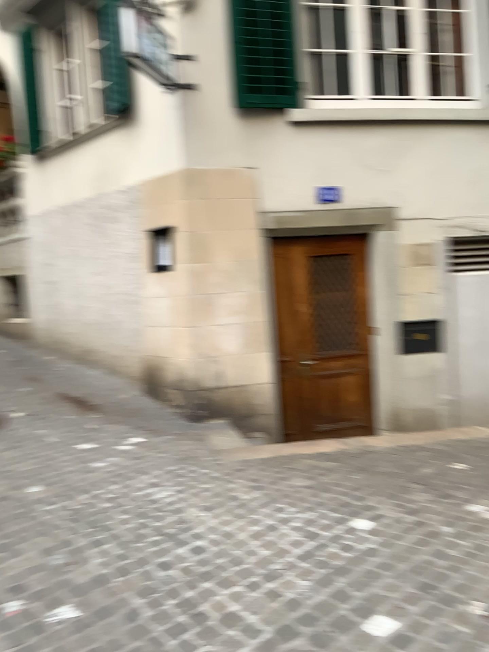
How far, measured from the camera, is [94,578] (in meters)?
2.43

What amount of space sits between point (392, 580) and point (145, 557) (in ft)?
3.69

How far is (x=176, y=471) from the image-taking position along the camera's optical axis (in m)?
3.69

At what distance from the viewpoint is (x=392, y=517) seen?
2.86 meters

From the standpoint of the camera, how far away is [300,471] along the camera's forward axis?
3627mm

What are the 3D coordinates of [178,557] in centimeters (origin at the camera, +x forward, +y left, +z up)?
(255, 30, -112)

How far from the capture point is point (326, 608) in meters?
2.12

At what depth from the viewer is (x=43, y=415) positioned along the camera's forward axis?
497cm

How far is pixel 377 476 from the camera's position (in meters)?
3.49

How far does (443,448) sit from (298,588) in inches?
87.1

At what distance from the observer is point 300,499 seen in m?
3.15

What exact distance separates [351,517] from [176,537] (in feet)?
3.03

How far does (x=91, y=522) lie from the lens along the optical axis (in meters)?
2.96

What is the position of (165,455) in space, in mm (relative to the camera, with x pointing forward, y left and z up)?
(4027, 576, -1014)

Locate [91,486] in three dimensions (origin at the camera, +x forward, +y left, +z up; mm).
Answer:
(3439, 958, -1059)
